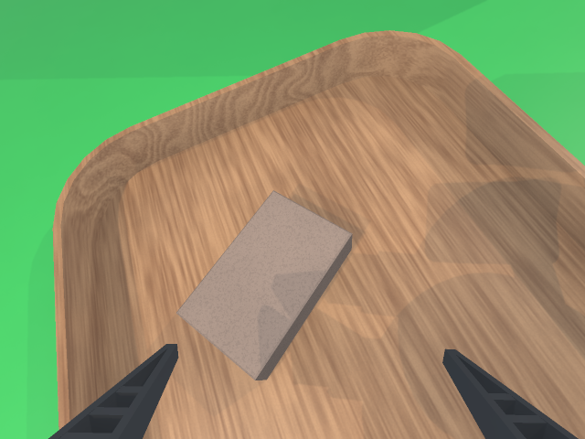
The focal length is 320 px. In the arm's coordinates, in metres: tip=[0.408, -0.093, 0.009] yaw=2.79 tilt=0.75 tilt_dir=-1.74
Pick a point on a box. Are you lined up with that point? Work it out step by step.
Box: pixel (267, 283)
Where the gripper would land if lowered straight down: (323, 361)
Offset right in the image ≈ -0.023 m
Offset up in the image ≈ 0.031 m
Image right, in the arm's axes = (cos(yaw), sin(yaw)) = (cos(2.79), sin(2.79)) = (-0.939, 0.344)
Image up, in the arm's axes = (-sin(yaw), cos(yaw)) = (-0.344, -0.939)
Move = offset right × image right + offset up × image up = -0.023 × (-0.939, 0.344) + 0.031 × (-0.344, -0.939) = (0.011, -0.037) m
Goal = tip + move = (0.408, -0.093) + (0.011, -0.037) = (0.419, -0.130) m
Length of the move = √(0.011² + (-0.037)²) = 0.039 m
Lined up (within 0.02 m)? 0.039 ≥ 0.02, so no
